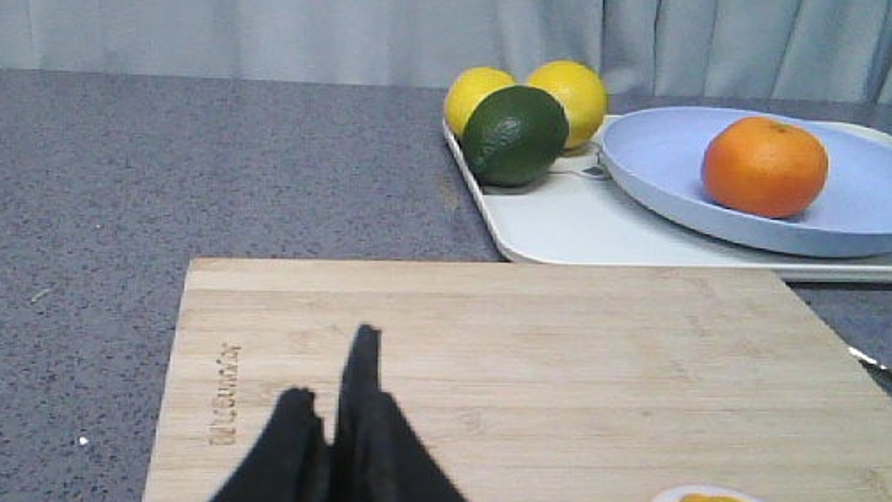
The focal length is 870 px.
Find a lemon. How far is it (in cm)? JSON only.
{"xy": [476, 82], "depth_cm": 67.0}
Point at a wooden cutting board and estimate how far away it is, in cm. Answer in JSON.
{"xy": [570, 392], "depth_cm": 38.5}
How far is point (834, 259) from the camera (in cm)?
54.3
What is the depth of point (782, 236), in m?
0.524
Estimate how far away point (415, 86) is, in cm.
84.0
